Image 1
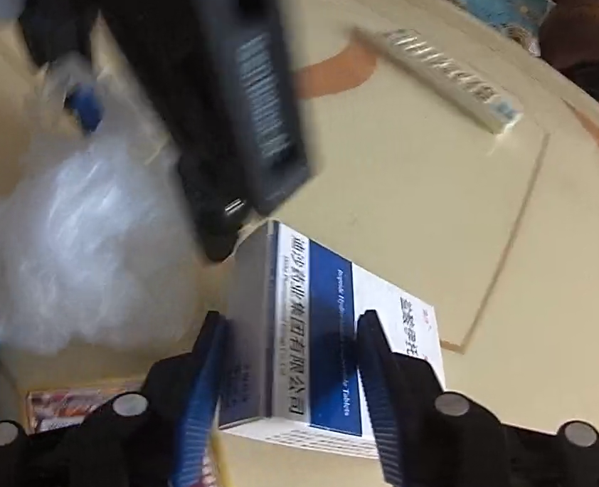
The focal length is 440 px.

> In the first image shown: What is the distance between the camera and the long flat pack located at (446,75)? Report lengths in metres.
0.328 m or so.
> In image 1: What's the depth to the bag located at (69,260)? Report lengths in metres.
I'd say 0.105 m.
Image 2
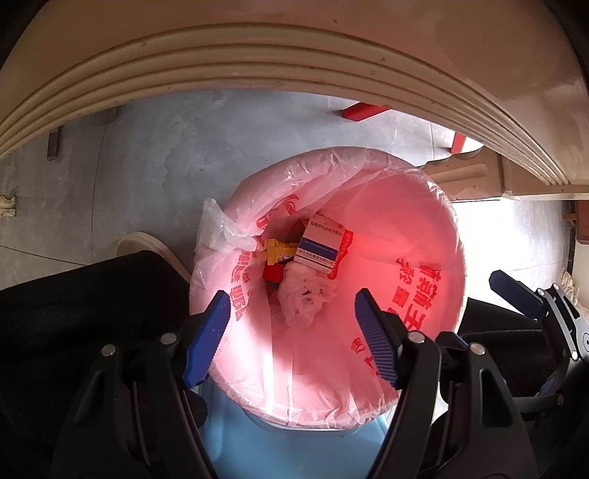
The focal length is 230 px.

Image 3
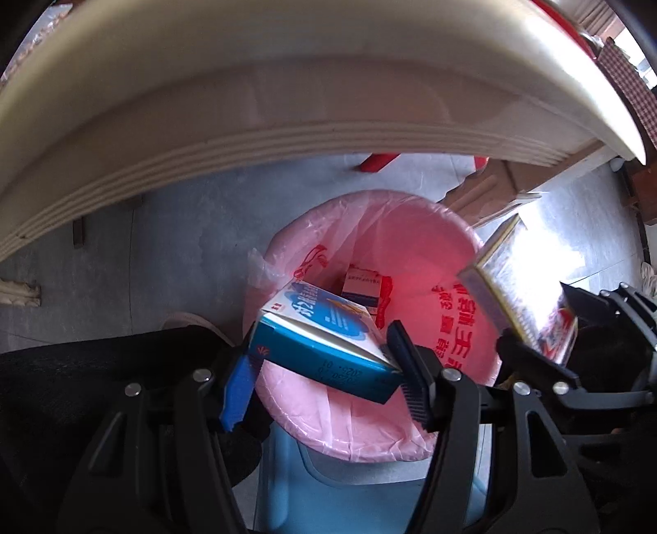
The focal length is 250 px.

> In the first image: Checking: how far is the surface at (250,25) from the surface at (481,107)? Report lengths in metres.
Straight line: 0.299 m.
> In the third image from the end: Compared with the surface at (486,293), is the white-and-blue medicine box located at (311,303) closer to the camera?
Yes
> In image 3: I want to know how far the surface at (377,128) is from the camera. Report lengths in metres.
Approximately 0.115 m.
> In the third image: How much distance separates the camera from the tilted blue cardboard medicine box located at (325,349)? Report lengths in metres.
That's 0.086 m.
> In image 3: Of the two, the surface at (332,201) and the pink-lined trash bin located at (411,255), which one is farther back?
It's the pink-lined trash bin located at (411,255).
